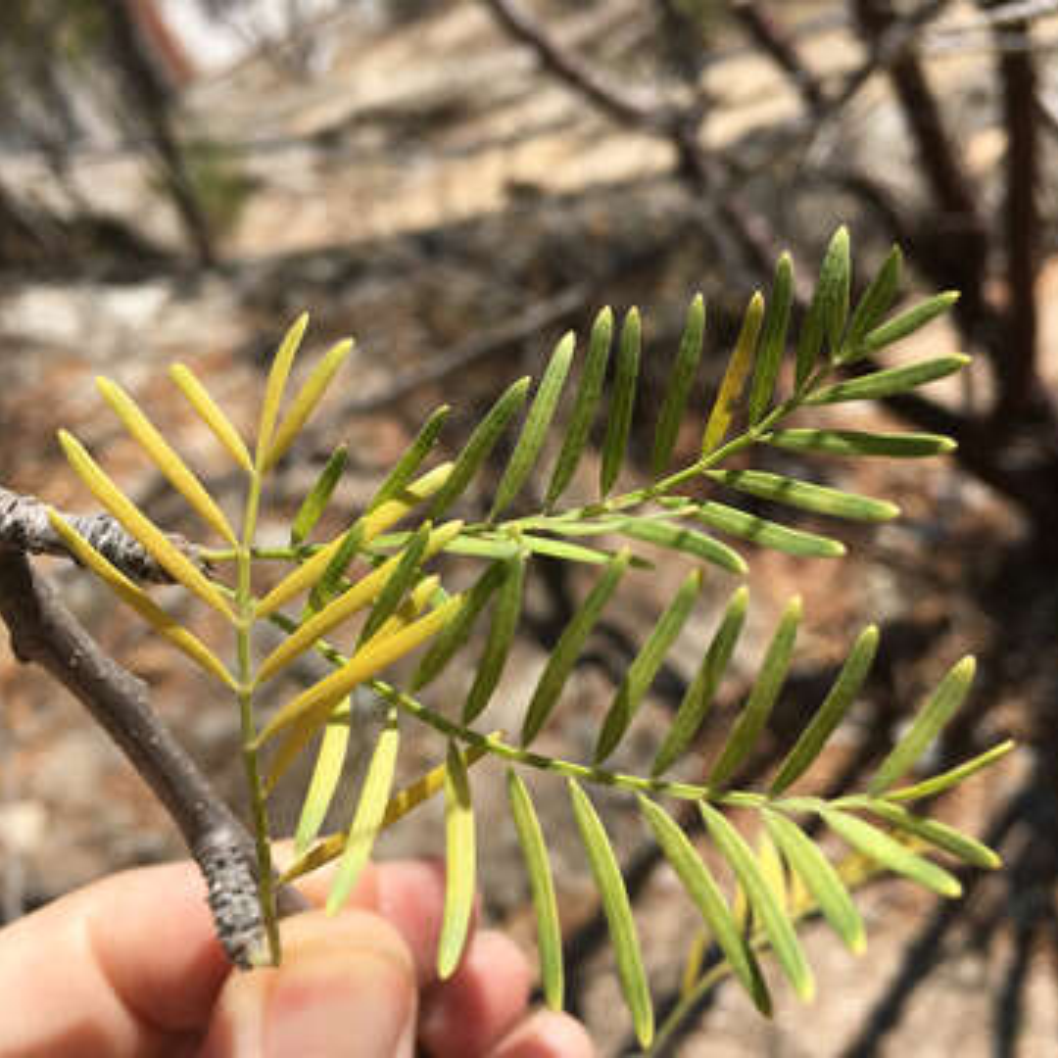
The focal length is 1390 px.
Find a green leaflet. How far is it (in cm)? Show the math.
Position in the image: (615, 915)
Endpoints: (571, 780), (650, 1041)
Apparent size = sqrt((650 - 571)^2 + (1041 - 780)^2) = 273 px
Physical size ≈ 2.3 cm
Distance from the camera = focal length * physical size / apparent size = 1390 * 2.3 / 273 = 11.7 cm
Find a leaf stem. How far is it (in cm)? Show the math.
Position in the image: (248, 718)
Endpoints: (254, 471), (271, 965)
Apparent size = sqrt((271 - 254)^2 + (965 - 471)^2) = 494 px
Physical size ≈ 4.3 cm
Distance from the camera = focal length * physical size / apparent size = 1390 * 4.3 / 494 = 12.1 cm
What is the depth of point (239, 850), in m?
0.150
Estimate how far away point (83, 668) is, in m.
0.138
